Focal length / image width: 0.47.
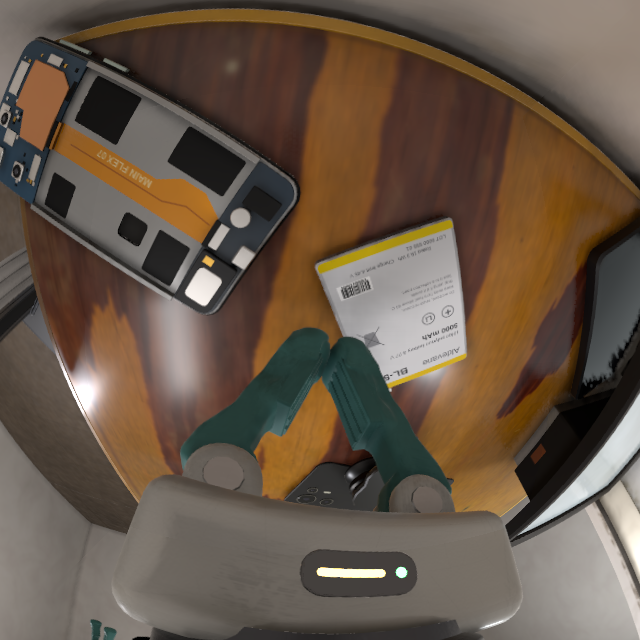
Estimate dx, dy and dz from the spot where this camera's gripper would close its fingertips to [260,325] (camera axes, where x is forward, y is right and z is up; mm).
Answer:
(17, -31, 11)

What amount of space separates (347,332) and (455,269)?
0.059m

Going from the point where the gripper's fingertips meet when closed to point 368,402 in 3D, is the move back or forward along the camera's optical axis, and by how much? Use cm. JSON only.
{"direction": "back", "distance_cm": 3.1}

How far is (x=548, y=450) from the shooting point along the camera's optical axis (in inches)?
8.25

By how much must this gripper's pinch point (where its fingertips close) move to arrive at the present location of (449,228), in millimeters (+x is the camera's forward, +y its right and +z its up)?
(-6, 53, 53)

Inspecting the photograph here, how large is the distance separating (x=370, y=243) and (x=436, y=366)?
83mm

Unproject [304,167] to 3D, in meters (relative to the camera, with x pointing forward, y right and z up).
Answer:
(0.104, -0.006, 0.058)

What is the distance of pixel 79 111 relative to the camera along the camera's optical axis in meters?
0.072

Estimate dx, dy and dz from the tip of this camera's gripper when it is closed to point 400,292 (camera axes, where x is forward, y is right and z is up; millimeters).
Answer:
(9, 34, 26)

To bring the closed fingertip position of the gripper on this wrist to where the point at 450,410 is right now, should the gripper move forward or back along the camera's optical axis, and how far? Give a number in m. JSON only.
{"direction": "forward", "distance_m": 0.069}

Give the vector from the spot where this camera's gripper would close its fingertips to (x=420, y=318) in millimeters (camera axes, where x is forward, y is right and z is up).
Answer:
(18, 46, 14)

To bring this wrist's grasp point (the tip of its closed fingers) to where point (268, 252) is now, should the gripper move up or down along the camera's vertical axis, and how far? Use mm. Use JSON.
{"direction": "up", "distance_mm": 41}

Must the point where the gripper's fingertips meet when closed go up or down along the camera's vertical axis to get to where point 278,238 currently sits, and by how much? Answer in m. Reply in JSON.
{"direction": "up", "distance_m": 0.047}

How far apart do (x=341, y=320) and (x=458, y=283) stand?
59mm

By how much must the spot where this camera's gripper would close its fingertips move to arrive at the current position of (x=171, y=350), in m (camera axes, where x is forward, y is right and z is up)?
(0.020, -0.080, -0.002)

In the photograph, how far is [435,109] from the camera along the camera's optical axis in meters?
0.093

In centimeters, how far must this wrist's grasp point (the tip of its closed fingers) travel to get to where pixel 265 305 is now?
3.6

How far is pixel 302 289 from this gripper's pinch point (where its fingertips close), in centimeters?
3.0

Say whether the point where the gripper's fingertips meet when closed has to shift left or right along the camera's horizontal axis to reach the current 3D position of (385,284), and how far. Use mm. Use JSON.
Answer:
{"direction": "right", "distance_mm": 26}

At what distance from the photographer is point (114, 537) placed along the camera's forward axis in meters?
2.283
